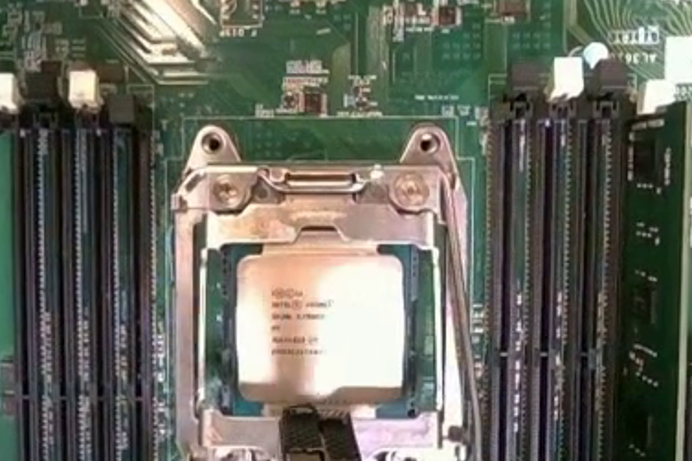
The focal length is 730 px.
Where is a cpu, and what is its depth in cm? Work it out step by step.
Position in the image: (322, 324)
Endpoints: (234, 327), (406, 327)
Apparent span = 406 - 234 = 172 px
Real span ≈ 4.4 cm
Distance from the camera = focal length × real span / apparent span = 730 × 4.4 / 172 = 18.7 cm
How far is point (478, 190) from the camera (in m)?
0.186
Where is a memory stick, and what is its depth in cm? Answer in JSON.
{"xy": [656, 329], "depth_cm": 16.5}
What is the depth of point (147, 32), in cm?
19.0
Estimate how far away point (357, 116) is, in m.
0.188
